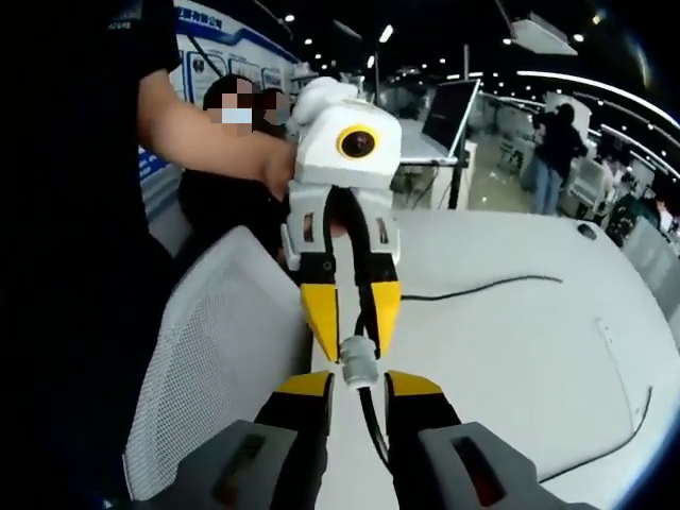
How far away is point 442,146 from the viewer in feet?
1.72

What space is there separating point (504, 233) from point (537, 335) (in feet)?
1.05

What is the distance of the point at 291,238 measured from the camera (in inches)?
5.64

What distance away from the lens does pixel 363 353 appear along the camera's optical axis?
11.1 centimetres

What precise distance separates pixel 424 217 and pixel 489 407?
472 mm

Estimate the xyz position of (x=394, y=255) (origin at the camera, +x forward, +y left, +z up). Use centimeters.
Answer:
(15.5, -3.1, 0.6)

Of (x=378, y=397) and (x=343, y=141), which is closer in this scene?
(x=343, y=141)

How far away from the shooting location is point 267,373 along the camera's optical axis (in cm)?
26.6

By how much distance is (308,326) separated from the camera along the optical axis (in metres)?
0.36

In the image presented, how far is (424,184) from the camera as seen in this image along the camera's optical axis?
2.13 meters

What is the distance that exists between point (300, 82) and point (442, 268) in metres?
4.24

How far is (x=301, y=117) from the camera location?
5.29 inches

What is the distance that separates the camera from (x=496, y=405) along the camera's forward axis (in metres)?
0.21

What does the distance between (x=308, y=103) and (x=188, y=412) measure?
0.30 m

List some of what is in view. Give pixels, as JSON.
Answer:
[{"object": "black cable", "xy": [372, 419]}]

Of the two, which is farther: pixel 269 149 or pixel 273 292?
pixel 273 292

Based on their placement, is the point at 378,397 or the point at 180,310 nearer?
the point at 180,310

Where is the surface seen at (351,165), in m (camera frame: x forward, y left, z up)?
(0.147, -0.001, 0.070)
